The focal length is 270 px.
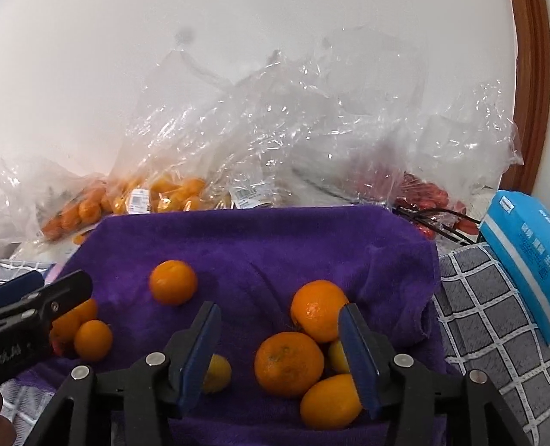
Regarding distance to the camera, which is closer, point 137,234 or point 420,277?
point 420,277

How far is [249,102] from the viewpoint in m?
0.296

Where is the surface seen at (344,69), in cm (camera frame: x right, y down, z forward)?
(4.8, -10.8, 16.0)

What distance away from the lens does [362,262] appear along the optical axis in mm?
218

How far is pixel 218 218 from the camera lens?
0.889 ft

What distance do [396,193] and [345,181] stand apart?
6.1cm

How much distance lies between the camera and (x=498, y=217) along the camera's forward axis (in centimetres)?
19.8

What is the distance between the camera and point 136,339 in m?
0.182

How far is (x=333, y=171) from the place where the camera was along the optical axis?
10.31 inches

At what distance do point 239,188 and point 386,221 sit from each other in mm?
164

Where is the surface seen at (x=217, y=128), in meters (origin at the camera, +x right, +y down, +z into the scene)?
(-0.072, -0.120, 0.317)

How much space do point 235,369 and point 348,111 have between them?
215 mm

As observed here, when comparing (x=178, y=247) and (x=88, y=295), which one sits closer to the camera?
(x=88, y=295)

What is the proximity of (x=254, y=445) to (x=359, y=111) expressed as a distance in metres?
0.240

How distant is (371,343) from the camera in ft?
0.257

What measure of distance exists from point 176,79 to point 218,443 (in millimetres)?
340

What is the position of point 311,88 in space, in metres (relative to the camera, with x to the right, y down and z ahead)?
(0.026, -0.097, 0.174)

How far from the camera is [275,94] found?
25.1cm

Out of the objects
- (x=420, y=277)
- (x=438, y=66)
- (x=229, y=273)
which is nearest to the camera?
(x=420, y=277)

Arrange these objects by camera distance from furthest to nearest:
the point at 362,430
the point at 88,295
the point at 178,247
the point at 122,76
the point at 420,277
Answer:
the point at 122,76
the point at 178,247
the point at 420,277
the point at 88,295
the point at 362,430

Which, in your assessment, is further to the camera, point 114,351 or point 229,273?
point 229,273

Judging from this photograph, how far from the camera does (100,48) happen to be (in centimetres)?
29.7

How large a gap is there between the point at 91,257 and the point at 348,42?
0.315 meters
